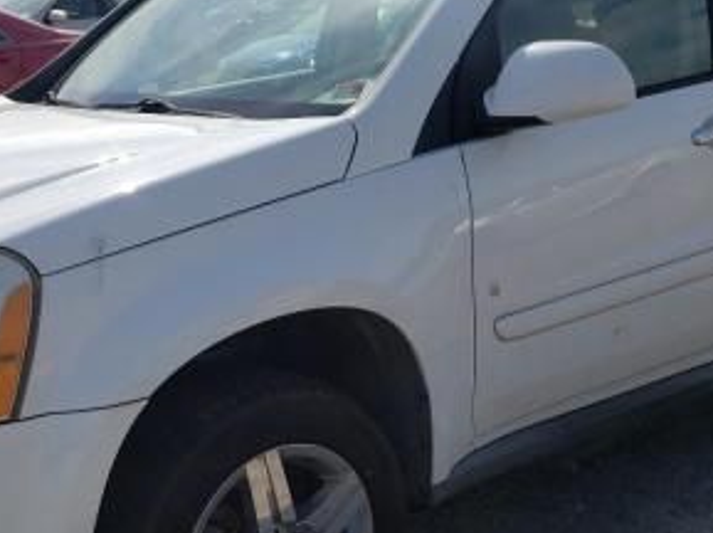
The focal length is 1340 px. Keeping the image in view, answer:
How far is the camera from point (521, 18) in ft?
10.8

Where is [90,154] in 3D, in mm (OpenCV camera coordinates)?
(-581, -244, 2909)

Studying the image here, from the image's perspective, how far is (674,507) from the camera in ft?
12.8

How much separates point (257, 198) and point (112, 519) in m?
0.70

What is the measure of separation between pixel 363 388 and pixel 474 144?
61 centimetres

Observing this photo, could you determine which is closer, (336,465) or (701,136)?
(336,465)

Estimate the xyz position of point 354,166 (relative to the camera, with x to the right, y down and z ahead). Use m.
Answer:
(-0.01, -0.21, 2.86)

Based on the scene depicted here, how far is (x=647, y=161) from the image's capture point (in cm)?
341

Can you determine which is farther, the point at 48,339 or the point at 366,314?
the point at 366,314

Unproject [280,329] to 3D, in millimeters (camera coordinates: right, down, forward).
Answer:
(-165, 136, 2873)

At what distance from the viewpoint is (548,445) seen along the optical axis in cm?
330

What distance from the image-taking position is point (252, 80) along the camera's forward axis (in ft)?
10.9

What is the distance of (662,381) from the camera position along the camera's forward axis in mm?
3621

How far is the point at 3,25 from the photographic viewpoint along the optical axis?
10.2 m

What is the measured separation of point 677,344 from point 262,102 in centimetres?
131

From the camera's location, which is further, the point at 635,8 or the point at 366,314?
the point at 635,8

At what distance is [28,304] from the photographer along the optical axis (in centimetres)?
237

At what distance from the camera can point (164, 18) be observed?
3.93m

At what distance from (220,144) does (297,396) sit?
56 cm

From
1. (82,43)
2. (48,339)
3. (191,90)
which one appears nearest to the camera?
(48,339)

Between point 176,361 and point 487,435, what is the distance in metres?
0.97

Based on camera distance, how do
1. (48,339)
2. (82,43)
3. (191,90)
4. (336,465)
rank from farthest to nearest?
(82,43)
(191,90)
(336,465)
(48,339)

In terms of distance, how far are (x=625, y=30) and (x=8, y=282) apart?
1.86 meters
